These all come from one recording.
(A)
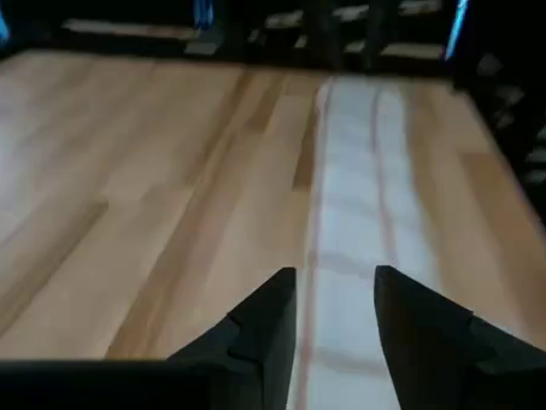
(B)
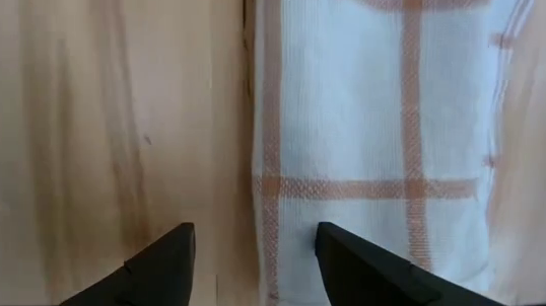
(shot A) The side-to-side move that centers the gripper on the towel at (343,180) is 31 millimetres right.
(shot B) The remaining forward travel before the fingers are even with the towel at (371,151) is 20 millimetres.
